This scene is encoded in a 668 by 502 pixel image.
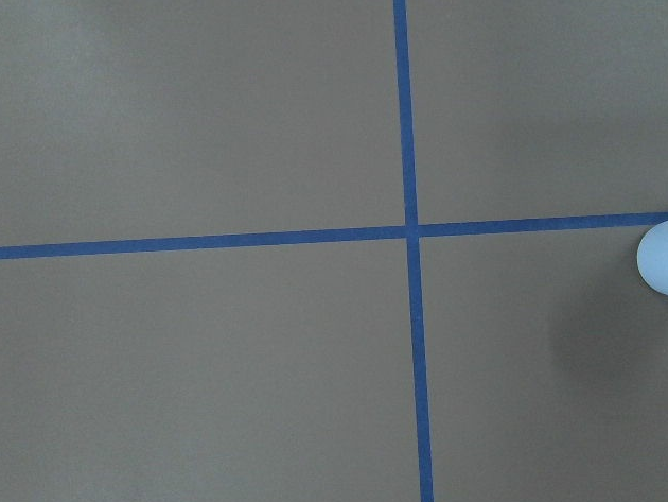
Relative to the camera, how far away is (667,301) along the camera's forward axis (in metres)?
0.387

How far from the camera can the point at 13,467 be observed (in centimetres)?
39.7

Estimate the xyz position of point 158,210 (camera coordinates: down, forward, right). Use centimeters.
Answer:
(-3.3, 39.9, -14.2)

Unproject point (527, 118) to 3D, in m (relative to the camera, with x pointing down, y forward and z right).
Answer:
(-0.106, 0.394, 0.154)

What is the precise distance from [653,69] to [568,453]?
1.026ft

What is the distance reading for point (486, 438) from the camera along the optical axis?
15.28 inches

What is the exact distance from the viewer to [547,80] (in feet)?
1.294

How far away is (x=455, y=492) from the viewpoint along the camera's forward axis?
388 millimetres

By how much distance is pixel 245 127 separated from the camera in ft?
1.311

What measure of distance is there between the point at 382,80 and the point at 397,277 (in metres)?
0.159

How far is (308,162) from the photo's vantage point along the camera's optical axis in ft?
1.304

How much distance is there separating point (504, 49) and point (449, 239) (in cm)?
15.9

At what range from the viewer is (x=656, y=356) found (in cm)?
38.7

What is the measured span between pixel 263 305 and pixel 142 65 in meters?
0.220

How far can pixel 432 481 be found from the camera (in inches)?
15.28

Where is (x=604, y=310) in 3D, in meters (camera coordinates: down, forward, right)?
(0.047, 0.389, 0.214)

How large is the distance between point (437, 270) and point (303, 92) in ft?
0.586

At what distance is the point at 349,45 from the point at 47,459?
0.416 meters
